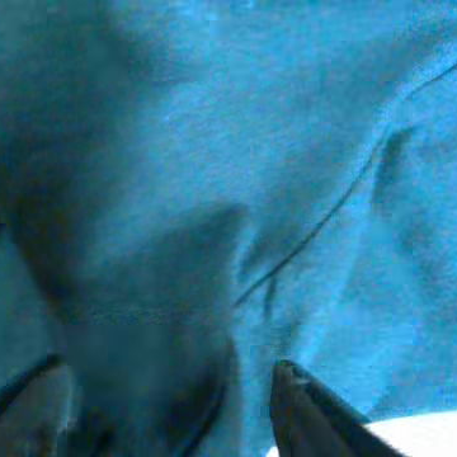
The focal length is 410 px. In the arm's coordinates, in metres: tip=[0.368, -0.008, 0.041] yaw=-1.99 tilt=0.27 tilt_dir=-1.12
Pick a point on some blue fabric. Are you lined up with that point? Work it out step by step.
Blue fabric: pixel (178, 191)
Where the gripper would land: (147, 307)
Offset right in the picture ~ 0.010 m
Offset up in the picture ~ 0.037 m
Picture right, in the arm's axes = (cos(yaw), sin(yaw)) = (cos(-1.99), sin(-1.99)) = (-0.407, -0.913)
Picture up, in the arm's axes = (-sin(yaw), cos(yaw)) = (0.913, -0.407)
Move = offset right * picture right + offset up * picture up = 0.010 * (-0.407, -0.913) + 0.037 * (0.913, -0.407) = (0.030, -0.024) m
Goal = tip + move = (0.368, -0.008) + (0.030, -0.024) = (0.398, -0.032) m
Length of the move = sqrt(0.030**2 + (-0.024)**2) = 0.038 m
Lined up (within 0.02 m)? 0.038 >= 0.02, so no
